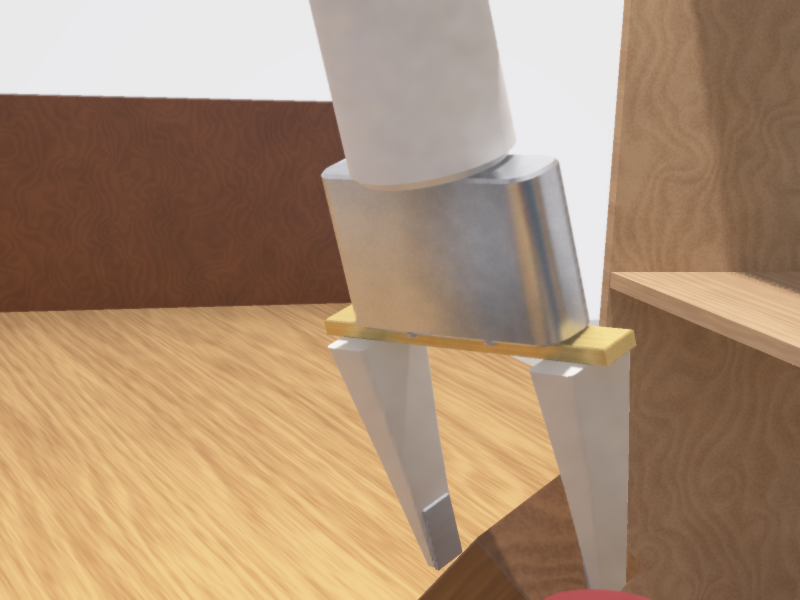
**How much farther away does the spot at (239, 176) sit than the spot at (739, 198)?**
109.8 cm.

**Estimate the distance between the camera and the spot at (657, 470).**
82.7 cm.

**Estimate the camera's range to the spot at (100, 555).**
111.1 cm.

